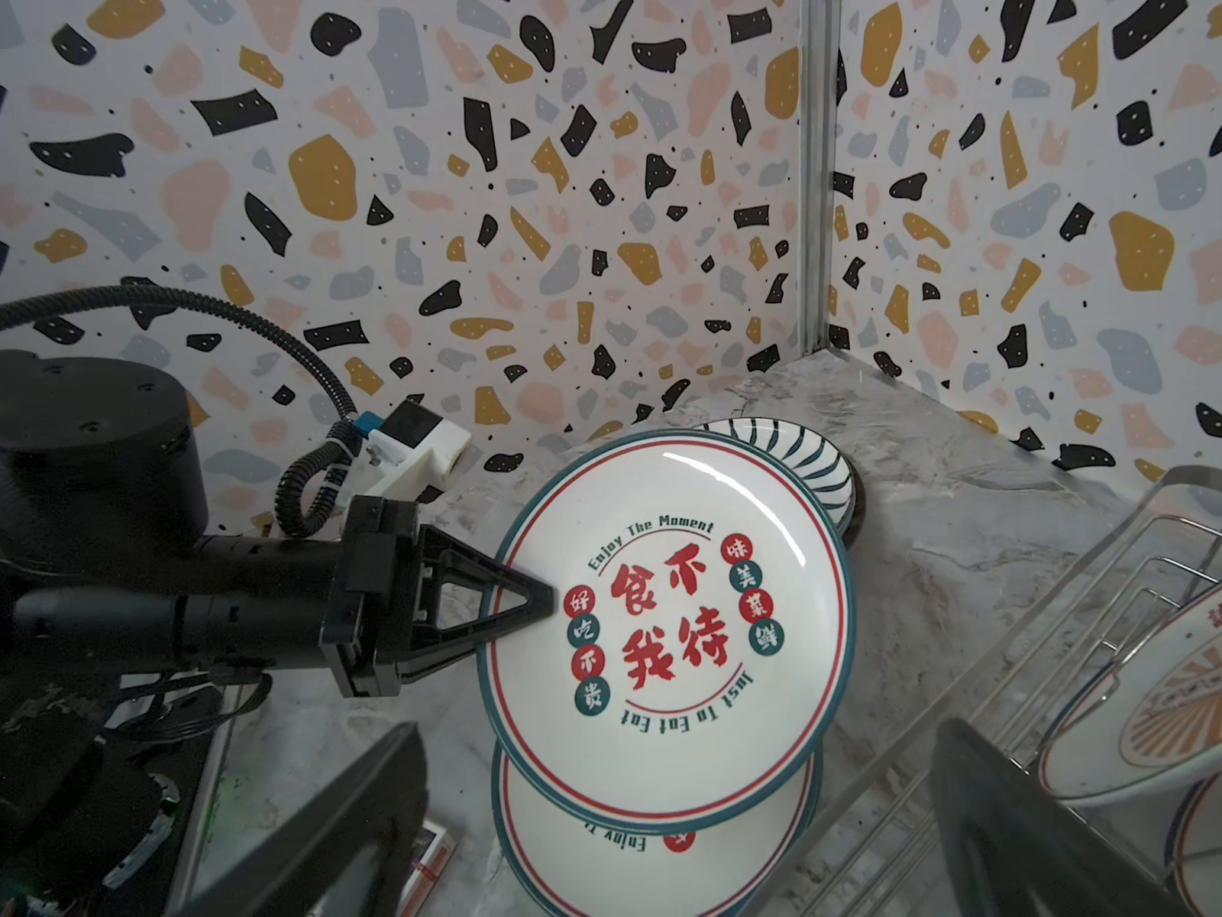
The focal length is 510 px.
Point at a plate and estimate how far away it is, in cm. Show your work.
Pixel: (664, 698)
Edges: (559, 610), (849, 668)
Size in the image = sqrt((849 - 559)**2 + (668 - 610)**2) = 296 px
True size ~ 15.7 cm
Distance from the camera = focal length * true size / size in the image = 510 * 15.7 / 296 = 27.1 cm
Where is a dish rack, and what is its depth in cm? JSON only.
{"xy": [1208, 520], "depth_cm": 42.1}
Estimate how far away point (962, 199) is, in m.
0.519
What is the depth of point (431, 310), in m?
0.560
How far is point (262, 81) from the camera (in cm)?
43.0
